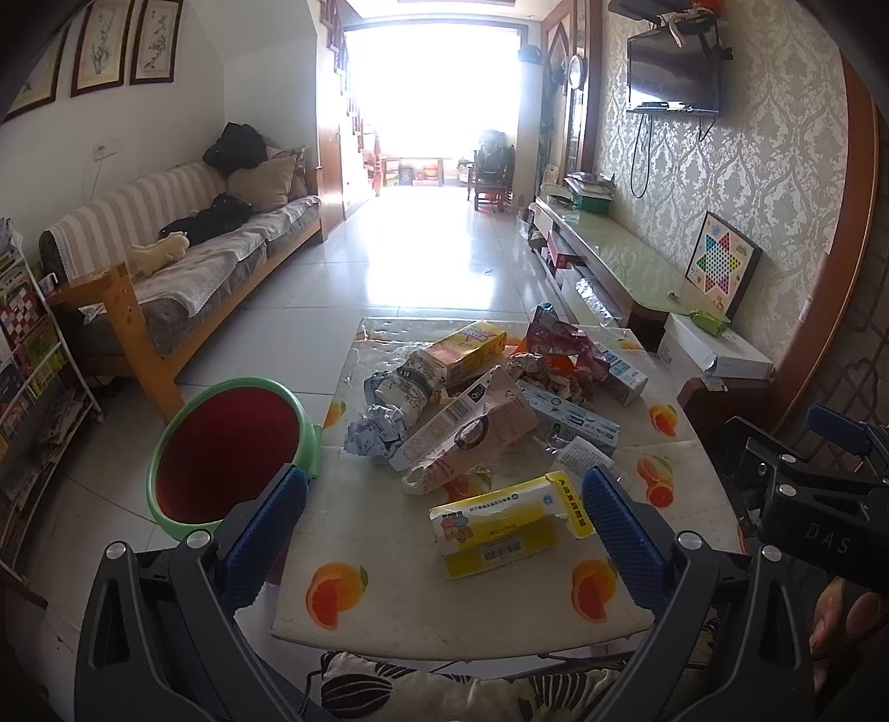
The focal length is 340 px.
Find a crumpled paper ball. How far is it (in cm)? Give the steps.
Location: (373, 435)
Edges: (346, 428), (406, 434)
Span in the image = sqrt((406 - 346)^2 + (434 - 428)^2) = 60 px
True span ≈ 6.6 cm
Depth = focal length * true span / span in the image = 340 * 6.6 / 60 = 37.4 cm
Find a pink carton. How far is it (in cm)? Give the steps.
Location: (467, 435)
Edges: (404, 476), (521, 392)
Span in the image = sqrt((521 - 404)^2 + (476 - 392)^2) = 144 px
True span ≈ 15.3 cm
Depth = focal length * true span / span in the image = 340 * 15.3 / 144 = 36.1 cm
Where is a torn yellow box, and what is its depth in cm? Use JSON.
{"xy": [503, 524], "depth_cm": 27.1}
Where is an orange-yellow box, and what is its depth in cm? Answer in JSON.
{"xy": [464, 346], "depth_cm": 49.6}
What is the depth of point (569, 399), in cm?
41.5
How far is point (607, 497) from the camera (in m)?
0.09
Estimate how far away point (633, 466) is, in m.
0.37
